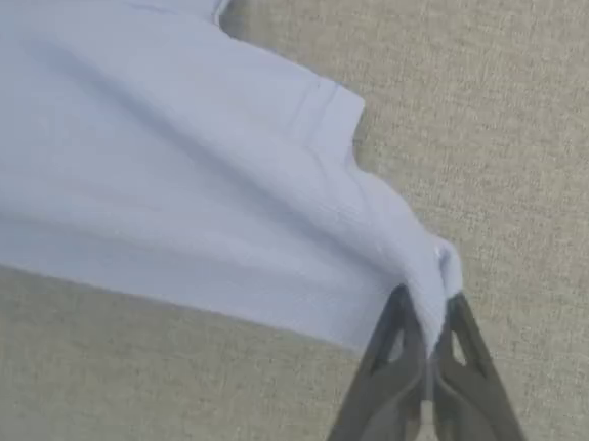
### Depth check: is the spot at x=542, y=194 in front of the spot at x=16, y=423 from the camera's point of view?
A: No
B: Yes
B

### Please report the distance between the lens and the spot at x=277, y=373.
A: 185 millimeters
B: 371 millimeters
A

### I want to know how far the spot at x=138, y=3 is from the camera.
A: 210 millimeters
B: 107 millimeters
C: 413 millimeters
A

### Kindly provide the distance between the spot at x=542, y=194 and the spot at x=495, y=261.
A: 32 millimeters
B: 67 millimeters
A

### How far does the spot at x=538, y=230 lie from the point of view of this shot?
A: 318 millimeters
B: 175 millimeters
B

### Calculate the distance from the spot at x=138, y=3 to the spot at x=538, y=230.
A: 47 millimeters
B: 173 millimeters
C: 73 millimeters
D: 112 millimeters
B

### What's the distance to the spot at x=481, y=57 from the camera position?
A: 315 millimeters
B: 526 millimeters
C: 877 millimeters
D: 189 millimeters
D

